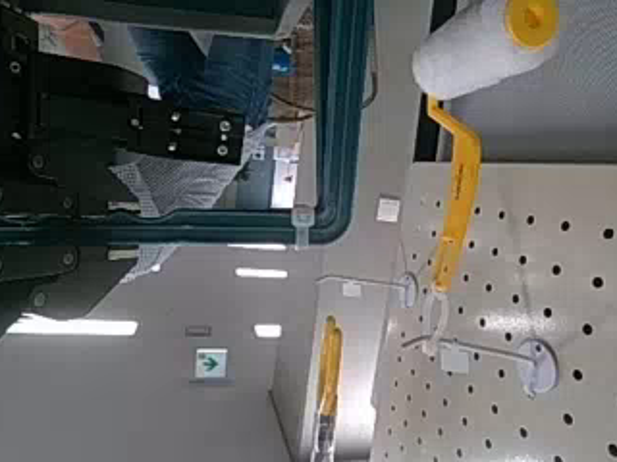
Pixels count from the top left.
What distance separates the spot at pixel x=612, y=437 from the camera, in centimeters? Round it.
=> 23 centimeters
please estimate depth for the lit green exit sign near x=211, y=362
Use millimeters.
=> 3329 millimeters
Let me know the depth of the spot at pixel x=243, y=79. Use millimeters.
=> 1153 millimeters
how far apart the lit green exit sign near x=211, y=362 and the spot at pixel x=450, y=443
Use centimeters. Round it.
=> 322 centimeters
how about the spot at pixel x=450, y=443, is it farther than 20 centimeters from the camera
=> Yes
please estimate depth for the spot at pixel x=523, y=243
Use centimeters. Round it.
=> 30 centimeters
